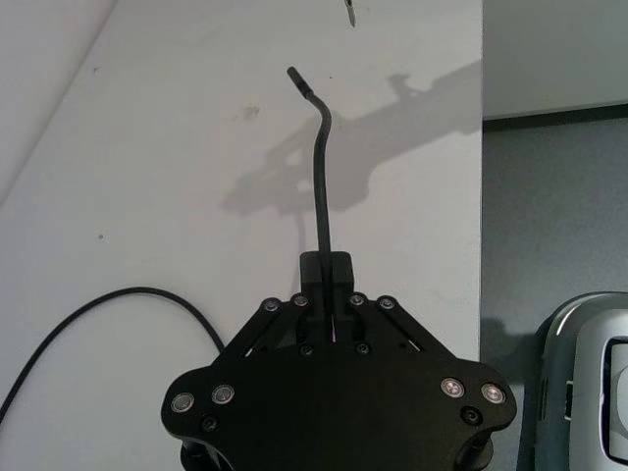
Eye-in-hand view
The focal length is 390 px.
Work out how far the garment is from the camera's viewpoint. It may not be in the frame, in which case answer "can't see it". can't see it
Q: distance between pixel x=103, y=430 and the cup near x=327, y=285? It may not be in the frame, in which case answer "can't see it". can't see it
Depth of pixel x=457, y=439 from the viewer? 8.6 cm.
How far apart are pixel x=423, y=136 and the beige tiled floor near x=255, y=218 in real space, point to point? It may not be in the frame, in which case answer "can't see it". can't see it
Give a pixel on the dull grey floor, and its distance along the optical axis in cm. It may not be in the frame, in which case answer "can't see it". x=549, y=217, 87.5 cm
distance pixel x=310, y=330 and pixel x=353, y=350 3.5 cm.
